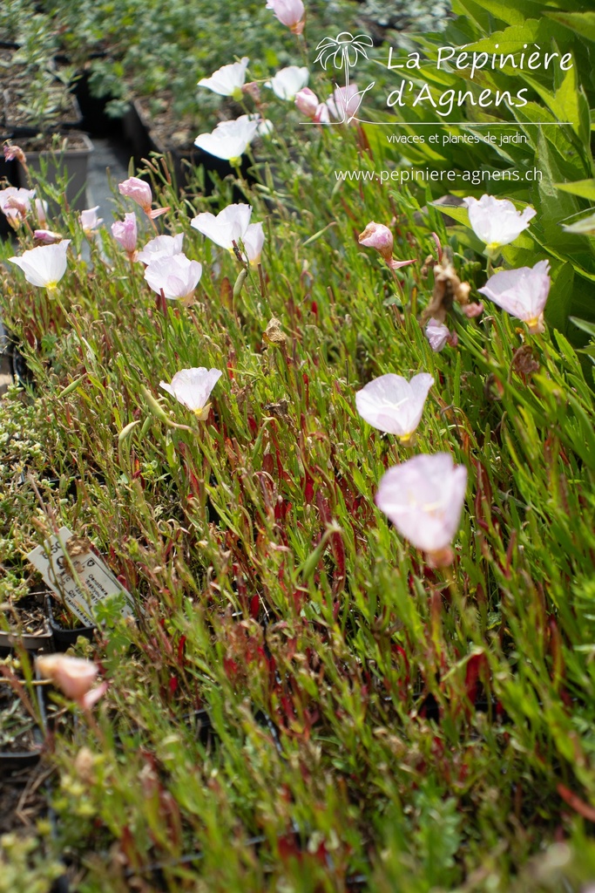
The pink flower bud located at <71, 677> sits fifty-seven centimetres from the camera.
The plant label tag has a depth from the camera of seventy-four centimetres.
A straight line from the open flower bloom located at <425, 503> to the plant label tag located at <78, 581> would be twenty-seven centimetres long.
Seen from the camera, of the surface at <246, 424> and the open flower bloom located at <425, 503> the further one is the surface at <246, 424>.
Comparing the surface at <321, 727> and the surface at <564, 89>, the smaller distance from the camera belongs to the surface at <321, 727>.
The surface at <38, 458> sits ninety-two centimetres from the camera.
